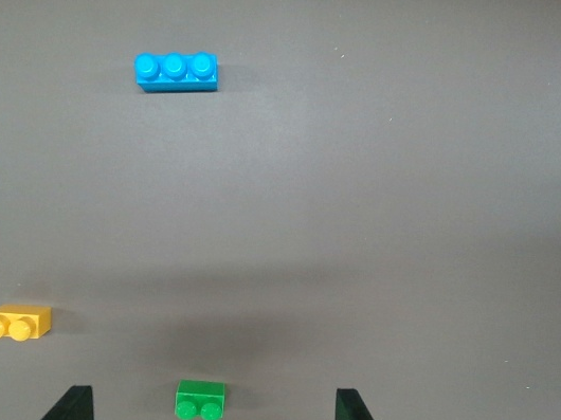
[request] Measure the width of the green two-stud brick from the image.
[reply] Probably around 61 mm.
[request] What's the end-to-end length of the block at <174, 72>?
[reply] 91 mm, roughly.
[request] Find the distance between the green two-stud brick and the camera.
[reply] Somewhere near 530 mm.
